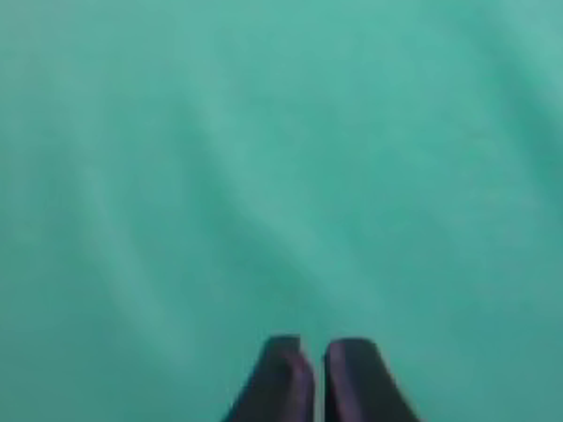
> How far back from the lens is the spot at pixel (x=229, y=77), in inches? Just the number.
12.7
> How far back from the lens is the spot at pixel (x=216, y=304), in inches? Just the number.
12.3
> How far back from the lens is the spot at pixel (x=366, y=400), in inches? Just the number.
3.9
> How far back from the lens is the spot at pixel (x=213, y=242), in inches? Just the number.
12.4
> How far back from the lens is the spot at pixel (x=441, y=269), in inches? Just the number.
12.1
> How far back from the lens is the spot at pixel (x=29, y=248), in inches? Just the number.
12.7
